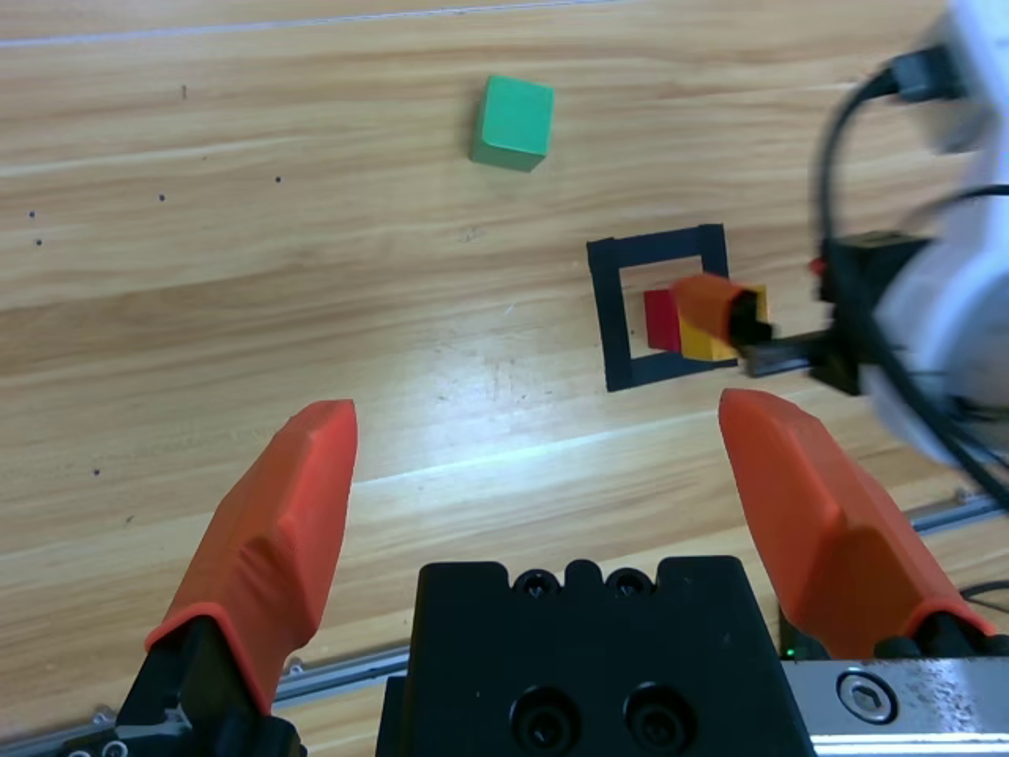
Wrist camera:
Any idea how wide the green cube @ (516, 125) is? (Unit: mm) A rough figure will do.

Somewhere near 46 millimetres.

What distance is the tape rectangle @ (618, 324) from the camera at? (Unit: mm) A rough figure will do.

Depth: 427 millimetres.

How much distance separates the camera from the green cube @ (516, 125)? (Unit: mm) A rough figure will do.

Its depth is about 360 millimetres.

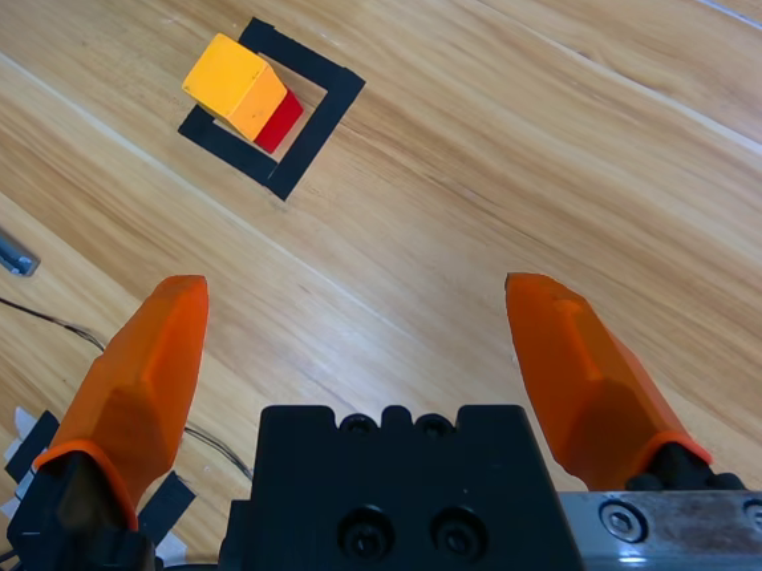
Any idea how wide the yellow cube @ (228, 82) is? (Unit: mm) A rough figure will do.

Somewhere near 53 millimetres.

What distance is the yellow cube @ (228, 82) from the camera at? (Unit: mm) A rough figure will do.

Depth: 301 millimetres.

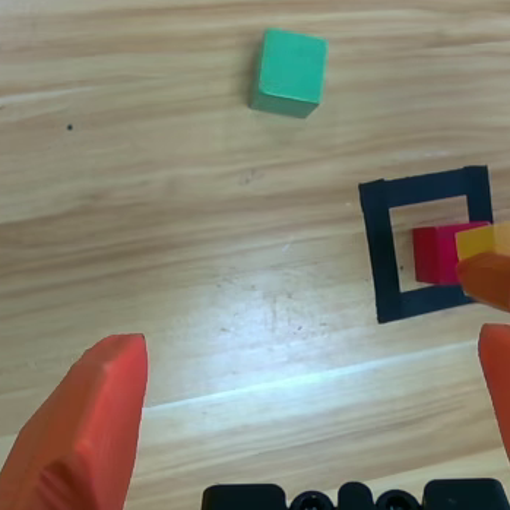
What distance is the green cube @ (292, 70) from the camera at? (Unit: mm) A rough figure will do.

Depth: 356 millimetres.

